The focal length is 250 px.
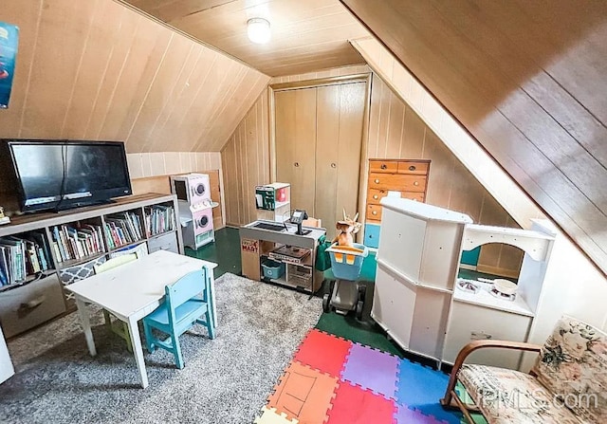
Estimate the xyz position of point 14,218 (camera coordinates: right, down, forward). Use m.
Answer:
(-2.57, 0.06, 2.22)

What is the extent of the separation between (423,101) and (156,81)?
2.84m

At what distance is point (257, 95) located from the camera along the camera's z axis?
4.12 metres

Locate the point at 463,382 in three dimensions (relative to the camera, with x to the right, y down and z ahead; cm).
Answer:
(93, 100, 146)

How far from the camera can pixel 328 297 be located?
2.49 metres

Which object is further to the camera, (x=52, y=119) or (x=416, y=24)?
(x=52, y=119)

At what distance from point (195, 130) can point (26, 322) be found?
9.29 feet

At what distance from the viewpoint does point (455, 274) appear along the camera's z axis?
171 centimetres

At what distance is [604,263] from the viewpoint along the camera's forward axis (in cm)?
134

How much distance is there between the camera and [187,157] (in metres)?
4.14

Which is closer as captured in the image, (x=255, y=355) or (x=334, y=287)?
(x=255, y=355)

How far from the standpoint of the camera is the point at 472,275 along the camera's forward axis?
324 cm

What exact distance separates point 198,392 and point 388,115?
3504 mm

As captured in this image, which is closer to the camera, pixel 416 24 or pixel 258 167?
pixel 416 24

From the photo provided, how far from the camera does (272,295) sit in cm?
274

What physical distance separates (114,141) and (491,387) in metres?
3.98

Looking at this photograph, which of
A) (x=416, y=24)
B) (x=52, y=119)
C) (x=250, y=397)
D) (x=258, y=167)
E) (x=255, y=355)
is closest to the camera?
(x=416, y=24)

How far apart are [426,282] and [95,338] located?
8.98 ft

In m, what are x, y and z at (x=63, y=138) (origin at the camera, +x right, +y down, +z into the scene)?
(-2.47, -0.75, 2.57)

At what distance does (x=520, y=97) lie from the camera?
0.75 metres

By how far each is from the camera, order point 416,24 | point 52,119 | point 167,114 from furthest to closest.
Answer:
point 167,114 → point 52,119 → point 416,24

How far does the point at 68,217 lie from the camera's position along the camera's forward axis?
2350mm

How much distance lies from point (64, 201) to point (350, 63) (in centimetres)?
364
